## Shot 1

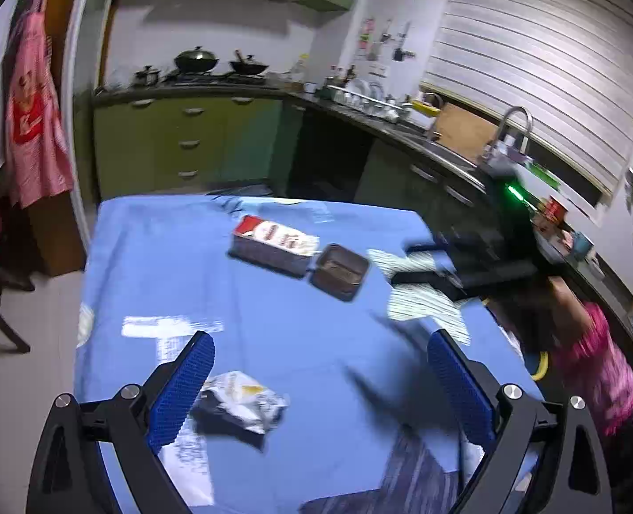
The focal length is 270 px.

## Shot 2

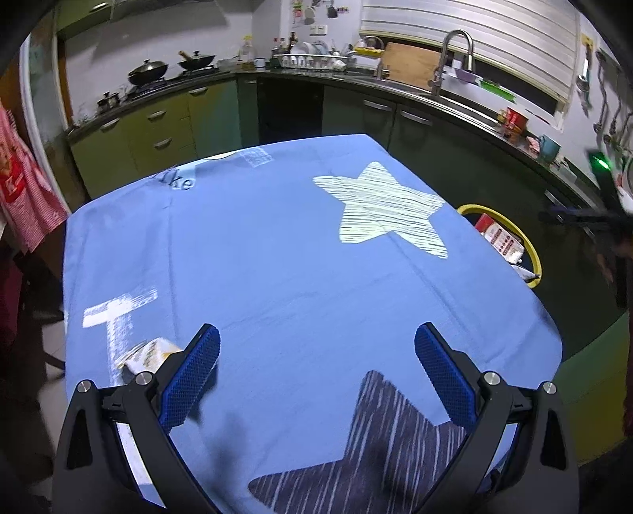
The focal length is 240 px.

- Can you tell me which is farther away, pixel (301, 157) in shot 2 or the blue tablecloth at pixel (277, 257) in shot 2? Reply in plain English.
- Pixel (301, 157) in shot 2, by depth.
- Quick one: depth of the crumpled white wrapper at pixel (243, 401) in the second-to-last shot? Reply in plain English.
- Approximately 20.2 centimeters.
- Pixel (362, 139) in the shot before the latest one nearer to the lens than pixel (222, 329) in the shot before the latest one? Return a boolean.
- false
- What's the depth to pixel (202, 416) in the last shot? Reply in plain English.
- It's roughly 15.3 centimeters from the lens.
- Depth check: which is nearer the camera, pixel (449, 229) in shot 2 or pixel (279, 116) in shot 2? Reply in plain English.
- It looks like pixel (449, 229) in shot 2 is nearer.
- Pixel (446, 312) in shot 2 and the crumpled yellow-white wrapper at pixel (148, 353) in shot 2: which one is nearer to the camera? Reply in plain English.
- The crumpled yellow-white wrapper at pixel (148, 353) in shot 2 is nearer.
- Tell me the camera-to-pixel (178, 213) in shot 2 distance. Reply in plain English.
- 31.2 centimeters, roughly.
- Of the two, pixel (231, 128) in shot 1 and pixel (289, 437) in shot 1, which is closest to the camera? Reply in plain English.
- Closer: pixel (289, 437) in shot 1
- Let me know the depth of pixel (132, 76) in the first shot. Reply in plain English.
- Estimated at 114.4 centimeters.
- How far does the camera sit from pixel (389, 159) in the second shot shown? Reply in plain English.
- Looks like 43.8 centimeters.
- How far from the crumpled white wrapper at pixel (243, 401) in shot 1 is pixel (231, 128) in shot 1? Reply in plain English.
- 178.9 centimeters or so.
